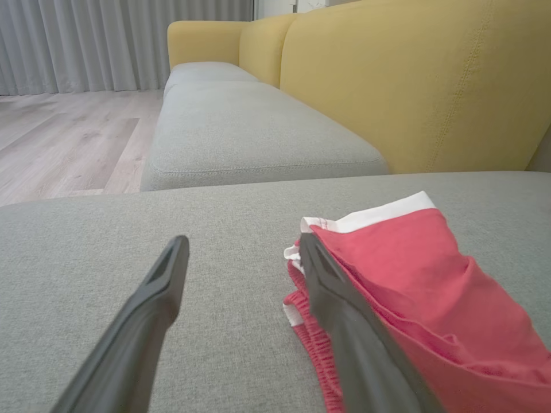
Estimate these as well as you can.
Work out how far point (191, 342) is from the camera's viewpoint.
18.6 centimeters
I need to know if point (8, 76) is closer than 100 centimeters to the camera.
no
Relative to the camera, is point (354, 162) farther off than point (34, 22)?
no
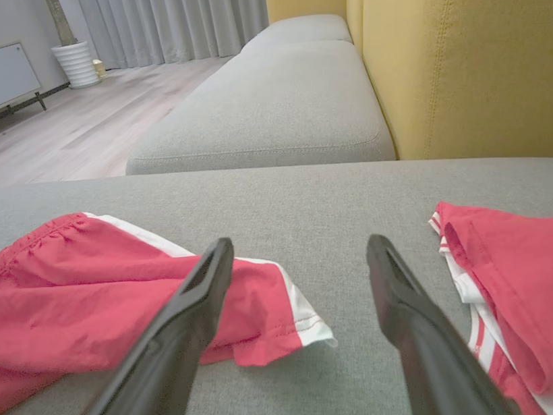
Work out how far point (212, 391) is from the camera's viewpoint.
21.4 centimeters
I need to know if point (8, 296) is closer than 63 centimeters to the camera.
yes
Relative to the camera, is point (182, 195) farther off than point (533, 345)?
yes
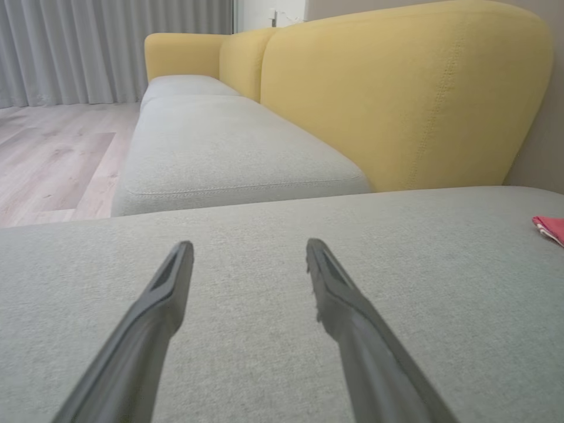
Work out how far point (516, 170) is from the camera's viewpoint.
73.1 centimeters
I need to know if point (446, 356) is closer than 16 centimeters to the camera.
no
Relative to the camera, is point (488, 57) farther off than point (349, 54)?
no
